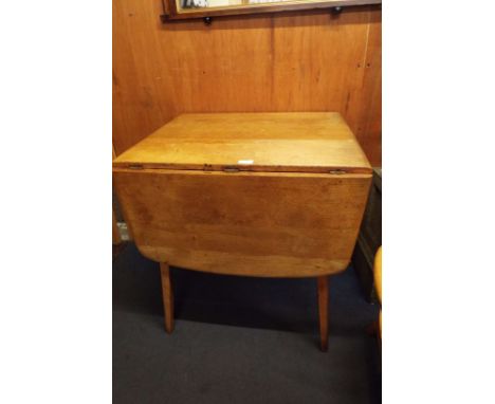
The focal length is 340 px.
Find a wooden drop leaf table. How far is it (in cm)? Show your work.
Pixel: (246, 197)
Edge pixels: (117, 195), (365, 199)
Span in the image = sqrt((365 - 117)^2 + (199 - 195)^2) = 248 px
Physical span: about 73.5 cm
Depth = focal length * physical span / span in the image = 340 * 73.5 / 248 = 100.8 cm
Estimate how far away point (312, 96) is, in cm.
132.5
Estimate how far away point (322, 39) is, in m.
1.221
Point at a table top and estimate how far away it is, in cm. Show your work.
Pixel: (251, 144)
Edge pixels: (113, 161), (359, 144)
Span in the image = sqrt((359 - 113)^2 + (161 - 144)^2) = 247 px
Physical span: about 76.5 cm
Depth = focal length * physical span / span in the image = 340 * 76.5 / 247 = 105.3 cm
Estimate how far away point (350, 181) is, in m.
0.884
